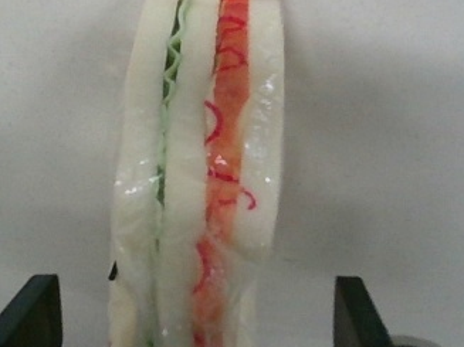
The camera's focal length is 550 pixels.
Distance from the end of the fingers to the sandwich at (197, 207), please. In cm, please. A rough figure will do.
Roughly 3 cm.
